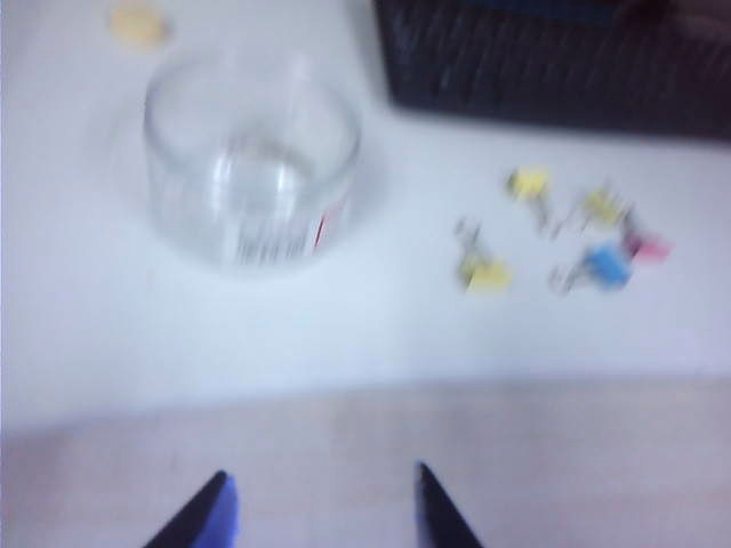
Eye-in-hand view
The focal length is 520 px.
Taking 19 centimetres as the threshold, is the surface at (509, 183) beyond it from the camera? Reply YES or NO.
Answer:
YES
what is distance of the surface at (619, 388) to the camera
(Unit: centimetres)
Answer:
33.6
depth from camera for the surface at (569, 252)
(Unit: centimetres)
Answer:
32.3
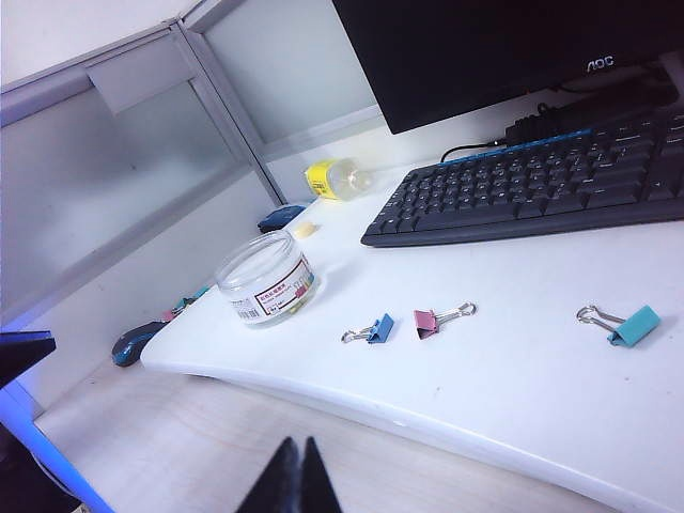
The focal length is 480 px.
Taking 50 centimetres as the threshold, is the surface at (557, 345) beyond it from the camera? Reply YES or NO.
Answer:
NO
what is distance of the surface at (274, 90) to the camera
(Unit: centimetres)
Answer:
90.6
depth from camera for the surface at (400, 288)
(Unit: centimetres)
Answer:
45.8
